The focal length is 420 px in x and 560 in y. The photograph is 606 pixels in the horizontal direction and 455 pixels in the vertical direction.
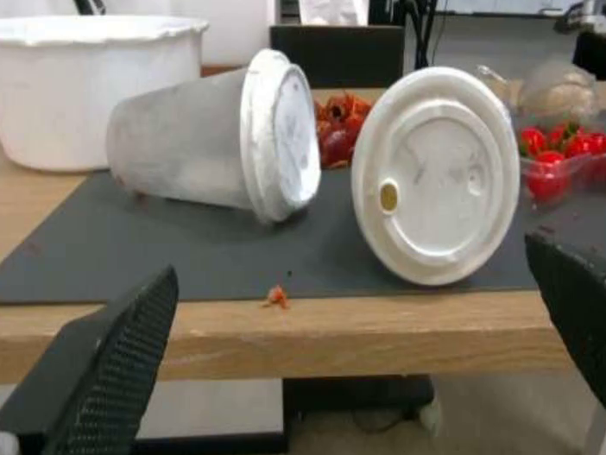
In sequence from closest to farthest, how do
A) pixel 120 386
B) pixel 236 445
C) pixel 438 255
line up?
pixel 120 386, pixel 438 255, pixel 236 445

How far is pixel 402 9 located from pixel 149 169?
6.516 ft

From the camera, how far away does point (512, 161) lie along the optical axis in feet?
0.705

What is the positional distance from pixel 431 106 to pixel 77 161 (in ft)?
1.056

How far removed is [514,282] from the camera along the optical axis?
0.247 meters

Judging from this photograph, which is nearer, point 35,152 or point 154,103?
point 154,103

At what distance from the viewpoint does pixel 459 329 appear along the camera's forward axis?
218mm

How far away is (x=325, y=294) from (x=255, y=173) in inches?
2.84

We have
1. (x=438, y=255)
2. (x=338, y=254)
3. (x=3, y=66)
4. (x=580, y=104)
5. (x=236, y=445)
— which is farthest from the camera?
(x=236, y=445)

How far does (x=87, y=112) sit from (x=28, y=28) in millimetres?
176

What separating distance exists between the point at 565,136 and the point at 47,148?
1.547 feet

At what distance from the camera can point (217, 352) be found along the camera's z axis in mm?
222

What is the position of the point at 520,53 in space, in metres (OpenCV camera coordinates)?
(1.478, -0.887, 2.785)

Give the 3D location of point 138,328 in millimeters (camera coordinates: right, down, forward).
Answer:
(-39, 18, 100)

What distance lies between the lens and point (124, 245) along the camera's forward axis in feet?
0.939

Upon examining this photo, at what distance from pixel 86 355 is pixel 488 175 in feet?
0.632

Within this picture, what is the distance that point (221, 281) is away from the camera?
0.253 meters

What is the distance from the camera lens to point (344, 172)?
0.391 m

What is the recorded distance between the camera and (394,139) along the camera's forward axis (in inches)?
8.46

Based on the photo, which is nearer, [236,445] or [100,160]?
[100,160]

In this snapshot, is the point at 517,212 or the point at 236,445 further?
the point at 236,445

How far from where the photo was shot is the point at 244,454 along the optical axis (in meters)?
1.121

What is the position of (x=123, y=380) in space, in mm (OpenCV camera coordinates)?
(-40, 25, 93)
